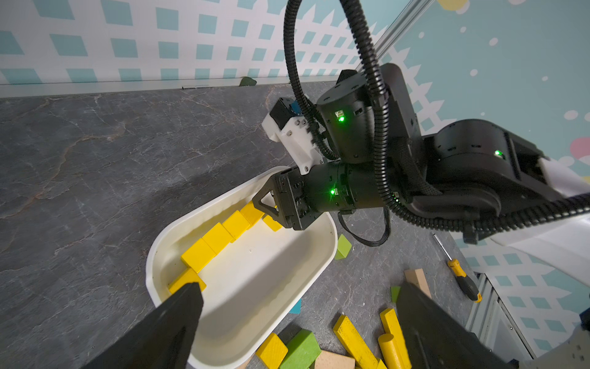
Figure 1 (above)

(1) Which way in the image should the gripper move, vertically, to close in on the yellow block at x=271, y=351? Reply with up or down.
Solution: down
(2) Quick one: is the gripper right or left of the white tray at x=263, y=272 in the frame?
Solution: right
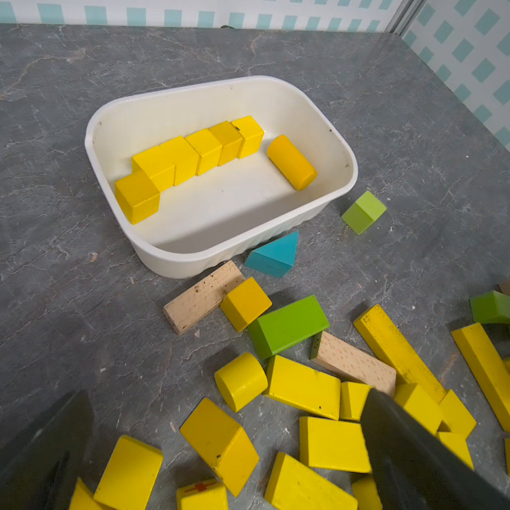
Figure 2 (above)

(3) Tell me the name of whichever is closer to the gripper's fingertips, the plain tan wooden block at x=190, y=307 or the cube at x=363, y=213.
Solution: the plain tan wooden block
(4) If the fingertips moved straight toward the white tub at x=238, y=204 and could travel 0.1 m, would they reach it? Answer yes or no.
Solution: no
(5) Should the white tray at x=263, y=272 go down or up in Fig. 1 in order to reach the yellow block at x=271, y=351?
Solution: down
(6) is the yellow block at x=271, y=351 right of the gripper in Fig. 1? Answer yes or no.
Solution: no
